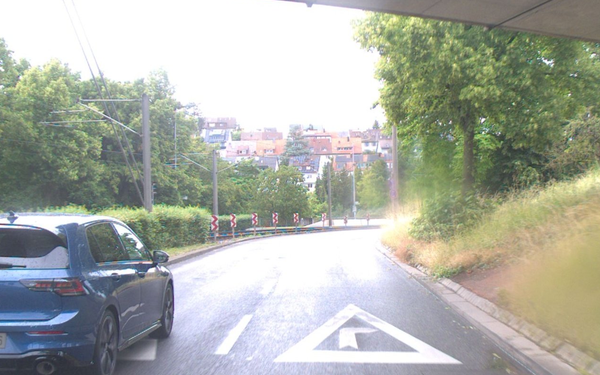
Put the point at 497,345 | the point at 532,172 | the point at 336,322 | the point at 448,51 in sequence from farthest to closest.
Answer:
the point at 532,172, the point at 448,51, the point at 336,322, the point at 497,345

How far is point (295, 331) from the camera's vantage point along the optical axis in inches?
402

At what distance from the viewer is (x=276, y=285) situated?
1659 centimetres

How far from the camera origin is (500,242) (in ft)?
51.4

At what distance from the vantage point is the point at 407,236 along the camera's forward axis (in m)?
23.0

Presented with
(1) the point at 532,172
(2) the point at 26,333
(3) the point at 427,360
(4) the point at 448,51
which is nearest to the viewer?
(2) the point at 26,333

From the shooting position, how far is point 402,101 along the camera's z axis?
22.0 m

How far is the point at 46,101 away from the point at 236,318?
48.4m

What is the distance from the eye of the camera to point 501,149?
48349 mm

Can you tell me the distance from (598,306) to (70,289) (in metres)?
5.06

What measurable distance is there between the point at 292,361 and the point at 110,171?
62.2 meters

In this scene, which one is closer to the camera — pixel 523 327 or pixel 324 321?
pixel 523 327

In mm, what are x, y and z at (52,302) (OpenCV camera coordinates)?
(-1782, 793, 5655)

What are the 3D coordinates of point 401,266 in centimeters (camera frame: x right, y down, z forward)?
(282, 210, 2118)

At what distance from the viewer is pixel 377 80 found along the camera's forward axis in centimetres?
1982

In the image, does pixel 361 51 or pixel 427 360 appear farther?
pixel 361 51

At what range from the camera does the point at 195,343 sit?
30.1ft

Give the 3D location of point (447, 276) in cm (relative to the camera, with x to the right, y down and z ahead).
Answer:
(299, 172, 1533)

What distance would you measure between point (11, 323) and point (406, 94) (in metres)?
15.8

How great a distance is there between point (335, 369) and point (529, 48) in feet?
47.8

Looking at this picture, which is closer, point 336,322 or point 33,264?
point 33,264

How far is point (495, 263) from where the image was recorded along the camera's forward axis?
14.8m

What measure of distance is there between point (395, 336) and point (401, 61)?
35.2 feet
